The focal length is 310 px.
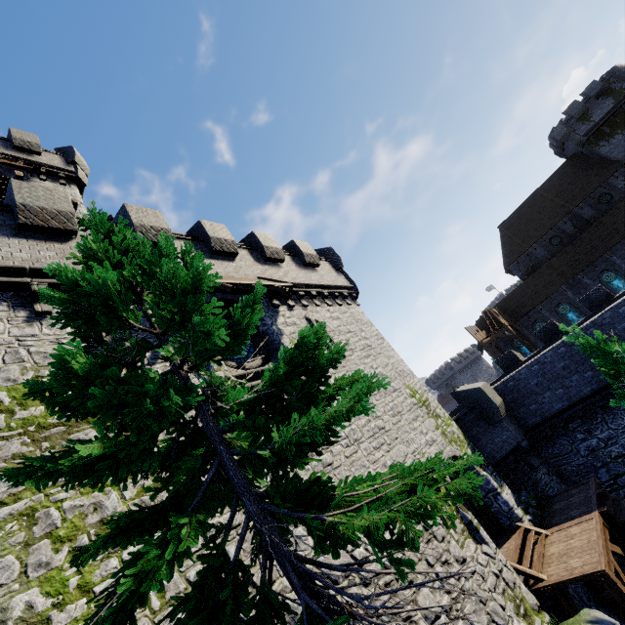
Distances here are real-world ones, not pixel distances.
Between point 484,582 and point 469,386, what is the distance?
9563 mm

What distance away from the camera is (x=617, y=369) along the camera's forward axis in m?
7.29

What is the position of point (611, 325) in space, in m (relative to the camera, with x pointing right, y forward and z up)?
(14.02, 14.64, -0.62)

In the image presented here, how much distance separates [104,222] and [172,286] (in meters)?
3.38

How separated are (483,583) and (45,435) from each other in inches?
477

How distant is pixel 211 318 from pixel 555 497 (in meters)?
18.0

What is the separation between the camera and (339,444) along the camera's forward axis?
1038 cm

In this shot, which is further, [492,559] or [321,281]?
[321,281]

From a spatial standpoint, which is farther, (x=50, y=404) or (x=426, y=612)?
(x=426, y=612)

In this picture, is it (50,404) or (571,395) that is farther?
(571,395)

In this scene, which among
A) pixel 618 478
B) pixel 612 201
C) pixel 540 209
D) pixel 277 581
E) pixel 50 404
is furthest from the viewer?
pixel 540 209

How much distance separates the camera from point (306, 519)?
143 inches

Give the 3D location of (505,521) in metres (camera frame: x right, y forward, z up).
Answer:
(8.14, 13.20, -8.84)

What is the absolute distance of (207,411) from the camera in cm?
459

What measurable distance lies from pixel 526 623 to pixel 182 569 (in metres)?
9.88

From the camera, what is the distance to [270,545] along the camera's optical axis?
3725 millimetres

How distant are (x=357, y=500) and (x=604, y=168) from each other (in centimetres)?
4894

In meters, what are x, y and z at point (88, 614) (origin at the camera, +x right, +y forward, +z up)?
(-3.52, 4.90, -4.74)

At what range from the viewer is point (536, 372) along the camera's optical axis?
54.2 ft

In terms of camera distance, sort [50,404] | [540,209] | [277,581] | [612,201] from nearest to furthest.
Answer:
[50,404], [277,581], [612,201], [540,209]

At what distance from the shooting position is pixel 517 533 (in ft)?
40.8

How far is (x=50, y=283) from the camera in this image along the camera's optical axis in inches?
322

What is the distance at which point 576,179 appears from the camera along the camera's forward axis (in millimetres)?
37500
